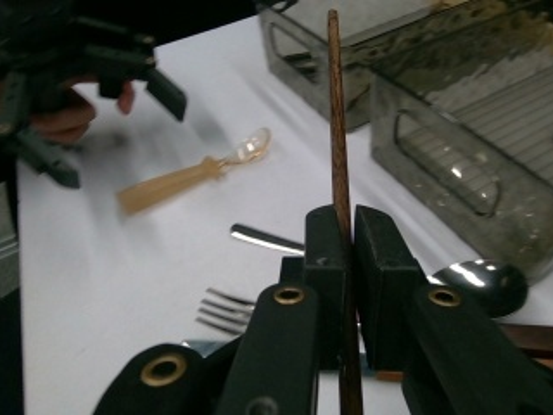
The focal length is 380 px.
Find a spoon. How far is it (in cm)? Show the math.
Position in the image: (144, 194)
Opposite edges: (121, 205), (271, 138)
Size in pixels = sqrt((271 - 121)^2 + (205 - 138)^2) = 164 px
Real size: about 12.6 cm
Distance = focal length * real size / size in pixels = 380 * 12.6 / 164 = 29.2 cm
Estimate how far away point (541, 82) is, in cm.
34.0
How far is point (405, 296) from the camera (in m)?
0.073
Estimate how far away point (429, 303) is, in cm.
6.7
